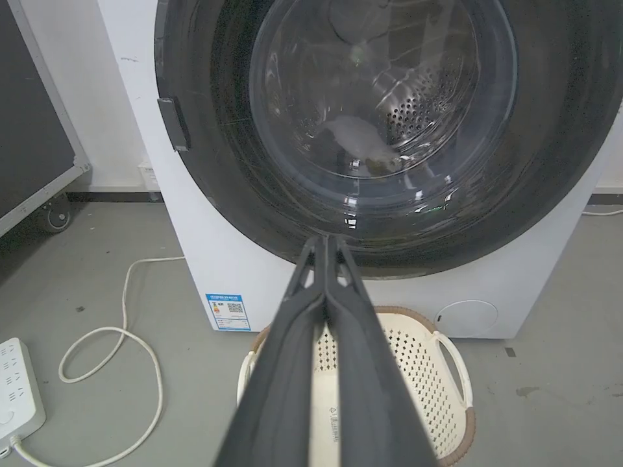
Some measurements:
* **extra depth of pixel column 330, row 175 over pixel column 352, row 61:** 3.7 in
* **extra depth of pixel column 520, row 448 over pixel column 189, row 31:** 6.4 in
* **extra depth of pixel column 118, row 189 over pixel column 367, row 257:** 28.2 in
* **distance from camera to pixel column 529, row 163:** 13.6 in
